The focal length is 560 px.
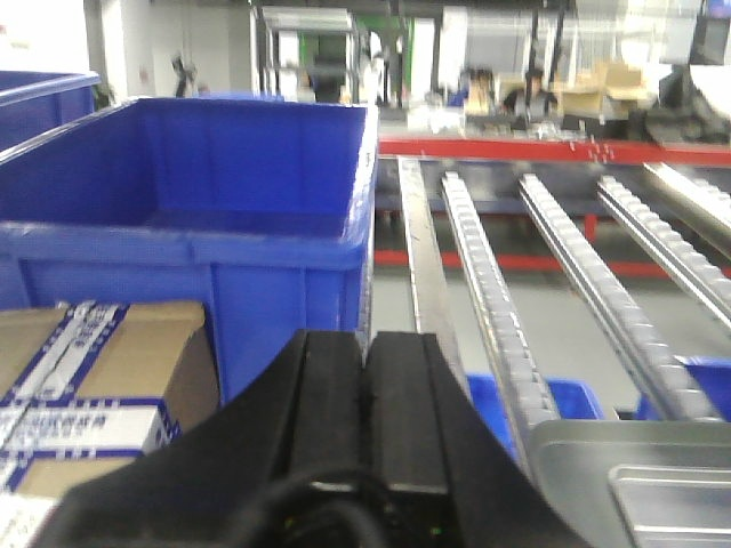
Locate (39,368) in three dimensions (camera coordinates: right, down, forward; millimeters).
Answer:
(-196, 74, 354)

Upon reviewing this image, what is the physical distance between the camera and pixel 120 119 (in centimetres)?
73.2

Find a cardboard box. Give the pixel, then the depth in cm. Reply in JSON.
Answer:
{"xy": [103, 377], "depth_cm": 34.8}

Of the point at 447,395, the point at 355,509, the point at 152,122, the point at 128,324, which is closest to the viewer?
the point at 355,509

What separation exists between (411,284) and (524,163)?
1.645 ft

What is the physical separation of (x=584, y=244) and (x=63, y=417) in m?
0.702

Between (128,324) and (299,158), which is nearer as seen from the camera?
(128,324)

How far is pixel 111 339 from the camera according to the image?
0.373m

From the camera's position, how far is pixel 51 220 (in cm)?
56.6

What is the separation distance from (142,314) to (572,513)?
12.85 inches

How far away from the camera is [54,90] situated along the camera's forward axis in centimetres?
78.5

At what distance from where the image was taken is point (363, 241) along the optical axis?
1.255ft

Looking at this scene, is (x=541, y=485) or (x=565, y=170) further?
(x=565, y=170)

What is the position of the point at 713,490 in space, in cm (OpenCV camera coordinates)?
(25.7, 17.2, 40.3)

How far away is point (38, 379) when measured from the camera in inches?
13.68

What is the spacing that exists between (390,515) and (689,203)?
1011 mm

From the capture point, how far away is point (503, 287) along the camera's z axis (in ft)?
2.356

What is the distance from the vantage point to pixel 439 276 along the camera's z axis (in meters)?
0.665
